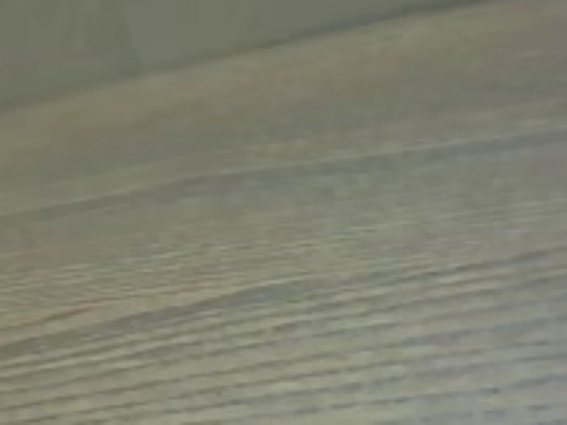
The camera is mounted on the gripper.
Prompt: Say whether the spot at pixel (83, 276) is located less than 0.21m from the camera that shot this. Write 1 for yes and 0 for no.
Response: 0

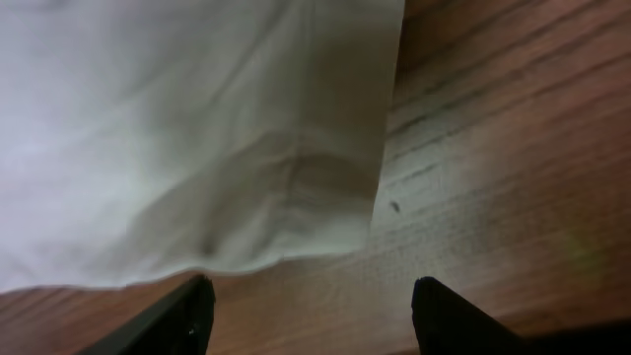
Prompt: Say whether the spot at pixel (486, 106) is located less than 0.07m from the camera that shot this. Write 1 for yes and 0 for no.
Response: 0

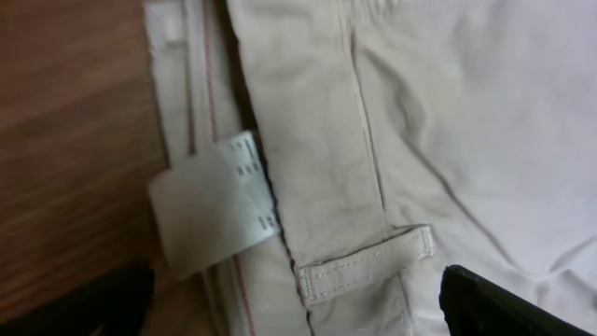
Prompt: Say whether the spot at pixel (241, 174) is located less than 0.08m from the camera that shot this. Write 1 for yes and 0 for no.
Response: 0

